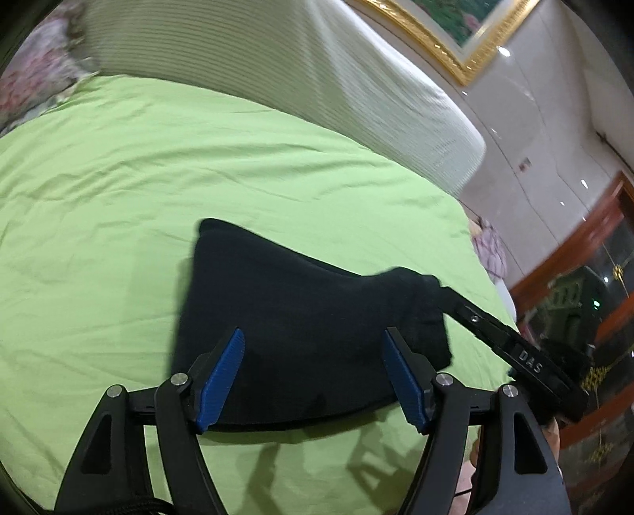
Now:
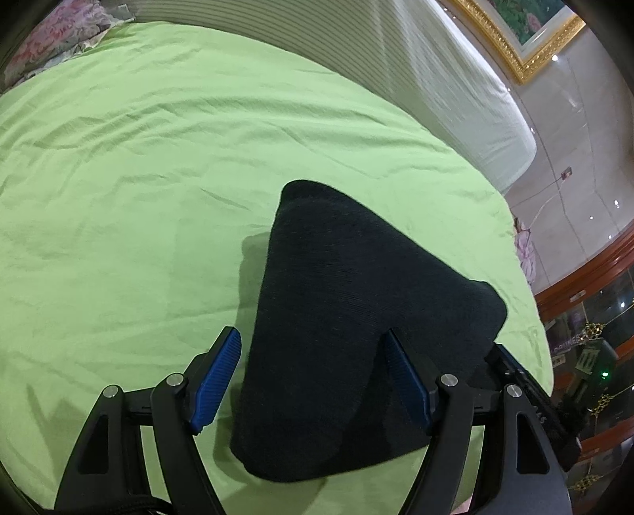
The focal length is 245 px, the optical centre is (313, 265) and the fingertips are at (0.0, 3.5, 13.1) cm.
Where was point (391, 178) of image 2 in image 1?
[323, 200]
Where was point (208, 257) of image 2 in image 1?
[159, 278]
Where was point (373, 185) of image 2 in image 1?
[303, 208]
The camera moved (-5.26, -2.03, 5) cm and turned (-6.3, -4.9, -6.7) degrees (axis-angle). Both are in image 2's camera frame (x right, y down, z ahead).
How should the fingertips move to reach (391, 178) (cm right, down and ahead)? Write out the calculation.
In image 1: (323, 200)
Lens distortion: too large to triangulate
Depth ≈ 31.5 cm
Right of the camera ≈ 10.9 cm
Down from the camera ≈ -12.1 cm
From the fingertips = (right, down, depth) - fingertips = (10.9, -12.1, 31.5) - (0.0, 3.5, 13.1) = (10.9, -15.6, 18.4) cm
Between the fingers? no
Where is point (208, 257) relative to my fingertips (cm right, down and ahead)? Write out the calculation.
In image 1: (159, 278)
Lens distortion: large, but it mostly cancels out here
With the camera's turn undone = (159, 278) rotated by (6.3, 4.9, 6.7) degrees = (187, 235)
Disparity in y = 235 - 257 = -22 px
Pixels from centre = 235 - 265 = -30 px
Depth = (focal length × move down - pixels from centre × move ahead) / disparity = (245 × (-2.03) - (-30) × 5) / (-22) = (-497.35 - (-150)) / (-22) = -347.35 / (-22) = 15.8 cm
Right of the camera ≈ -7.3 cm
Down from the camera ≈ -0.6 cm
From the fingertips = (right, down, depth) - fingertips = (-7.3, -0.6, 15.8) - (0.0, 3.5, 13.1) = (-7.3, -4.1, 2.7) cm
Between the fingers? no
